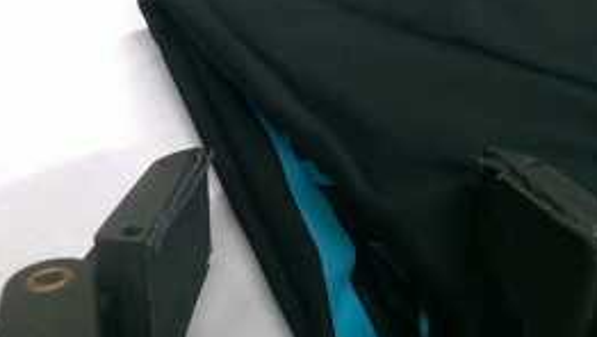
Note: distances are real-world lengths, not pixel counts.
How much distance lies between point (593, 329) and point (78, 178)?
102 millimetres

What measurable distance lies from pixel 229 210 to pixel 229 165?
0.035 ft

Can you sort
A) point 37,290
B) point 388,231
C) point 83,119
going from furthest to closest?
1. point 83,119
2. point 388,231
3. point 37,290

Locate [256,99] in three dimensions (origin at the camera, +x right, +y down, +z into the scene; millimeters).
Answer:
(-9, -15, 103)

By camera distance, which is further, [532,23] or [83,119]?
[532,23]

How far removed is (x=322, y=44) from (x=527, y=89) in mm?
57

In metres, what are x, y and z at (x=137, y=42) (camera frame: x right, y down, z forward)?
(-0.043, -0.034, 0.130)

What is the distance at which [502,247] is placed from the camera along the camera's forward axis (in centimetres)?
8.5

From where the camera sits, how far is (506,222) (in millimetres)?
84

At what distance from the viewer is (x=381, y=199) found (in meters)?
0.09

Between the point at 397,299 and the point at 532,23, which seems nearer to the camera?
the point at 397,299

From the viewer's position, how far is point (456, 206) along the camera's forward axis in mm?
94

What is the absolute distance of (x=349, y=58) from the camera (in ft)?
0.38

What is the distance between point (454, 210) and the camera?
9.4 cm

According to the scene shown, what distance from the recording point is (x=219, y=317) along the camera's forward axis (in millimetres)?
106

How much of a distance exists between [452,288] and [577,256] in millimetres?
24

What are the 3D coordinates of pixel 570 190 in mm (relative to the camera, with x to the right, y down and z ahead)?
(43, 3, 78)

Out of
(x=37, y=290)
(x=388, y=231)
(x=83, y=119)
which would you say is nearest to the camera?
(x=37, y=290)

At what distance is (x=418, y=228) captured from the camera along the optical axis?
0.292 ft

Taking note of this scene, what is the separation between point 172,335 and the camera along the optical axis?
2.88 inches

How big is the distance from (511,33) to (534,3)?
1.8cm

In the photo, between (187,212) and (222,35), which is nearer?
(187,212)

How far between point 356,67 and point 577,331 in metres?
0.07
